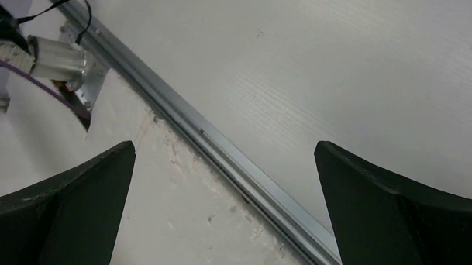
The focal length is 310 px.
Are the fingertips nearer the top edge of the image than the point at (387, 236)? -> yes
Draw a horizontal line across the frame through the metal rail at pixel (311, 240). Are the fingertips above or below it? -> above
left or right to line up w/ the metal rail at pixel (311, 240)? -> right
